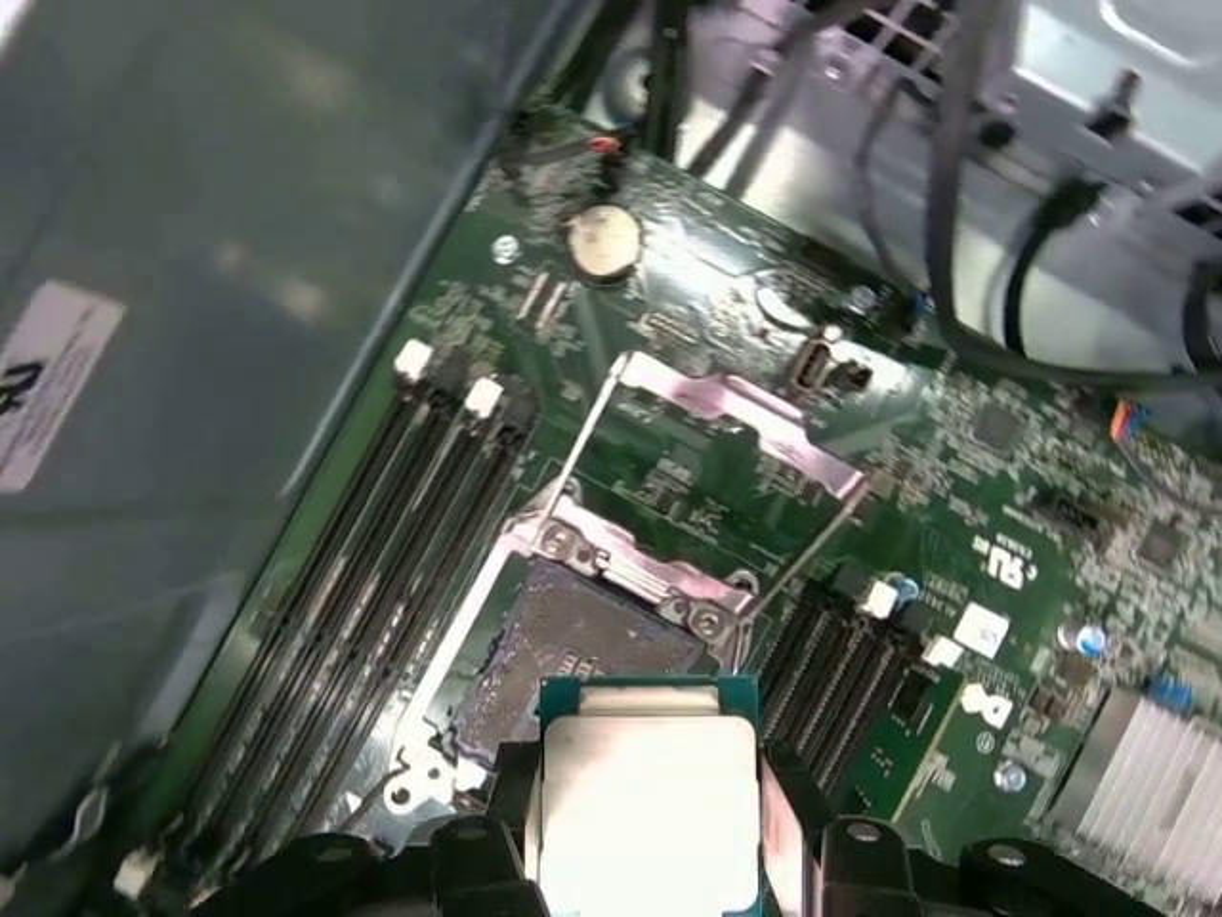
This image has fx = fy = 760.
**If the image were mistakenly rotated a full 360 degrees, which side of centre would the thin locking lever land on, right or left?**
right

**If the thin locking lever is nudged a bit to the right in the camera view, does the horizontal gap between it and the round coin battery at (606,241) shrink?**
no

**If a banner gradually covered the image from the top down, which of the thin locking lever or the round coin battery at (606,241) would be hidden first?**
the round coin battery

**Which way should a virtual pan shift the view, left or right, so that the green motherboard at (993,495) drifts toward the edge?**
left

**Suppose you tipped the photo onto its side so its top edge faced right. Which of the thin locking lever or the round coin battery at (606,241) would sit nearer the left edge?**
the thin locking lever

